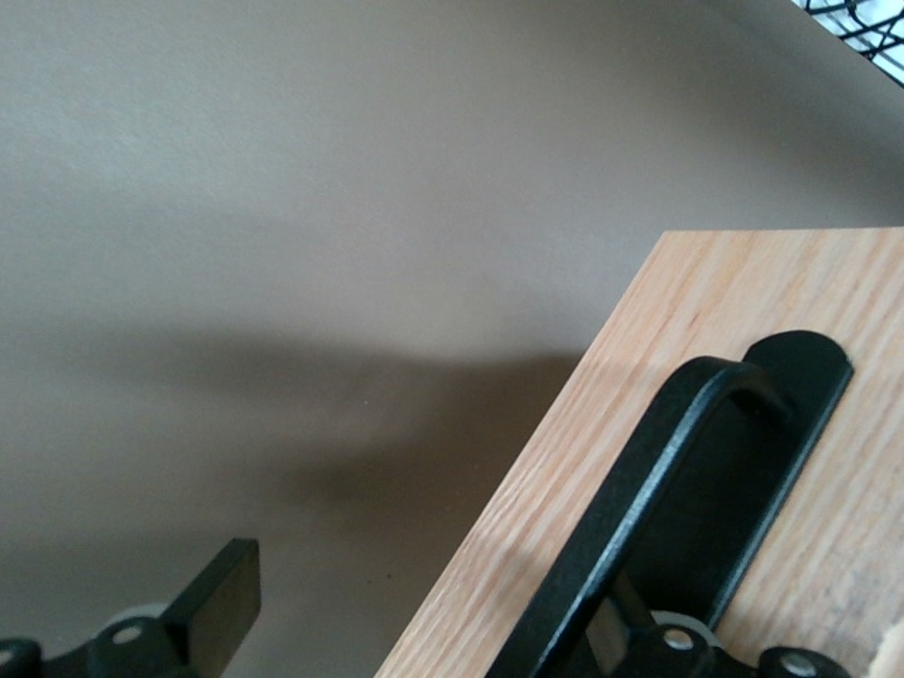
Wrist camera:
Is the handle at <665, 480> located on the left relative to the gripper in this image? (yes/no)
no

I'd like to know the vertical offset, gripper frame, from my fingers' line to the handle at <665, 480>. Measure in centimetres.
3 centimetres up

